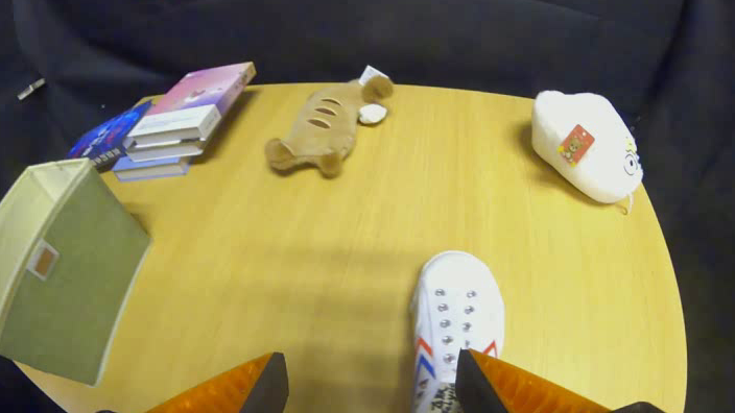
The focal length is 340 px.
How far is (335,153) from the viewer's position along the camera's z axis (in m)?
0.472

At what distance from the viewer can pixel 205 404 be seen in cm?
8.8

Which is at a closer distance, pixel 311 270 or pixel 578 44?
pixel 311 270

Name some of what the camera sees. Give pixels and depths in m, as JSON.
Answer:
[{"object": "tan plush toy", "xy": [323, 131], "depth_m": 0.476}, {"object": "bench", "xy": [323, 275], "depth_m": 0.371}, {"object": "white plush toy", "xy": [587, 146], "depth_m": 0.343}]

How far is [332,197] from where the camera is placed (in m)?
0.462

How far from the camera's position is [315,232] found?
41.9cm

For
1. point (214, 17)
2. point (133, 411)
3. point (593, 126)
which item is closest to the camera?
point (133, 411)

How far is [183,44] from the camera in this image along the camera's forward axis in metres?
0.701

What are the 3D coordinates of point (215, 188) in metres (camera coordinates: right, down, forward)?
(-0.238, -0.035, 0.500)

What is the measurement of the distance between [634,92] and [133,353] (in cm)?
113.5

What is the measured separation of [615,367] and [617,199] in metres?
0.265

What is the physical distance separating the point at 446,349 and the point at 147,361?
32.9cm

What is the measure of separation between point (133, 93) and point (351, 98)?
81.9 cm

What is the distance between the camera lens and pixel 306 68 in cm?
73.7

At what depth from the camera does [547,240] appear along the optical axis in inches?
14.99

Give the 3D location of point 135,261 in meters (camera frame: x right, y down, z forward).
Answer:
(-0.326, 0.082, 0.395)

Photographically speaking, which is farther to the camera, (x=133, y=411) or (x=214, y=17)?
(x=214, y=17)

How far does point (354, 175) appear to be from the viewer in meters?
0.492
